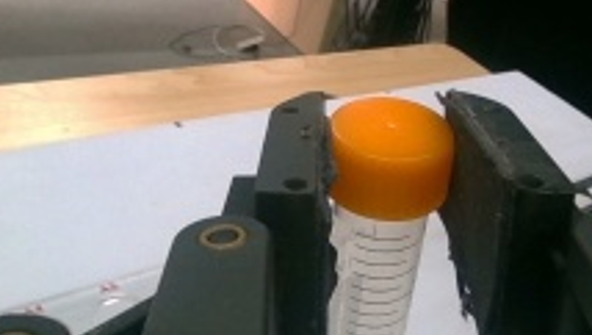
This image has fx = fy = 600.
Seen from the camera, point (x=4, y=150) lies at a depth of 35.3 cm.
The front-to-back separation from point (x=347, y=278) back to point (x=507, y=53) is 126.9 cm.
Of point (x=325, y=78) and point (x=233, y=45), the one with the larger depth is point (x=233, y=45).
